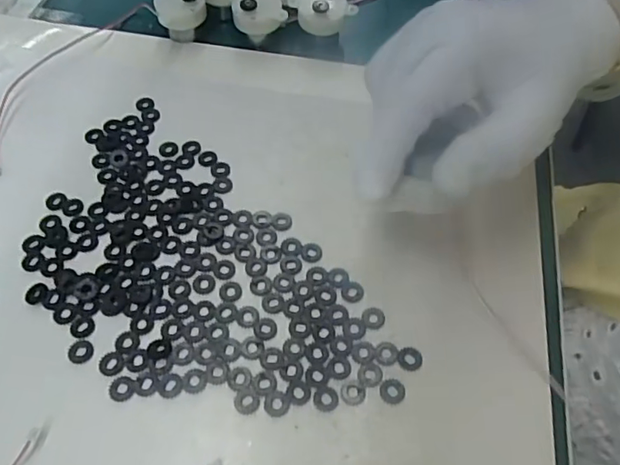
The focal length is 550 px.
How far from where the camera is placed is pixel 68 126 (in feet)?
1.02

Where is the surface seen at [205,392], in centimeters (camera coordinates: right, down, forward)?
(-4.5, 6.8, 23.7)

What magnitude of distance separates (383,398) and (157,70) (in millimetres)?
242

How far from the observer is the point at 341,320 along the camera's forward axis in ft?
0.84

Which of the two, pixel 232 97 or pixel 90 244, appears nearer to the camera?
pixel 90 244

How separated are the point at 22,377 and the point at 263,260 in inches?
4.56

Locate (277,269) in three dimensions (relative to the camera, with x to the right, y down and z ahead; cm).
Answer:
(-1.6, 1.8, 27.0)

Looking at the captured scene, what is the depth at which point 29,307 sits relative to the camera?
25.5cm

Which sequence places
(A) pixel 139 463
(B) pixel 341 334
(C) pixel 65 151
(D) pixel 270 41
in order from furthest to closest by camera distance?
(D) pixel 270 41 > (C) pixel 65 151 > (B) pixel 341 334 > (A) pixel 139 463

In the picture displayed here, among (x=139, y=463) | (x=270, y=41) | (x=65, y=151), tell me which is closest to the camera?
(x=139, y=463)

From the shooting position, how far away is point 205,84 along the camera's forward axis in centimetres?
33.8

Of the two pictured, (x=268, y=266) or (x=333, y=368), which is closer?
(x=333, y=368)

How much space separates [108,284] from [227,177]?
0.274ft

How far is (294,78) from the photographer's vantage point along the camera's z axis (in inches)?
13.54

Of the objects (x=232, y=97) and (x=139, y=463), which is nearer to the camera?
(x=139, y=463)

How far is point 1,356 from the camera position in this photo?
9.51 inches

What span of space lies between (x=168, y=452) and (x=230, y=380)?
3.7 centimetres

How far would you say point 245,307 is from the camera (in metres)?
0.26

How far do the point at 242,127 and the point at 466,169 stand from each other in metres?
0.14

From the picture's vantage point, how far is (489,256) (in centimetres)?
26.3

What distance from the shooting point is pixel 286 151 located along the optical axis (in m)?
0.31

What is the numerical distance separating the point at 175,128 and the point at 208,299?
0.11 m

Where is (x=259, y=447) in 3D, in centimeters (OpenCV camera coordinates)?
(-2.1, 8.7, 22.7)
